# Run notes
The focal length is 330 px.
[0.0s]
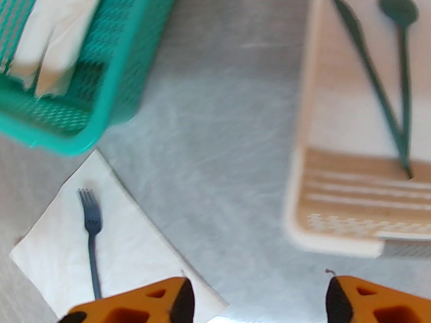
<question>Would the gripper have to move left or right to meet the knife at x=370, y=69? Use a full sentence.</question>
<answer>From the hand's current position, the knife at x=370, y=69 is to the right.</answer>
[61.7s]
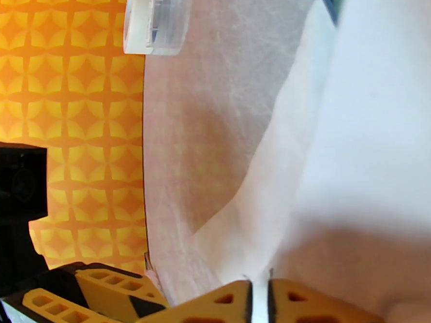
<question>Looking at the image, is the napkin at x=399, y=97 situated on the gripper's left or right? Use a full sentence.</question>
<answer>The lateral correction needed for the napkin at x=399, y=97 is to the right.</answer>
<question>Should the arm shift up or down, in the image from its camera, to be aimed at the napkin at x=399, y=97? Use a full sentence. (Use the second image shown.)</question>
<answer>Judging by the wrist camera, the tool tip reaches alignment with the napkin at x=399, y=97 by moving up.</answer>
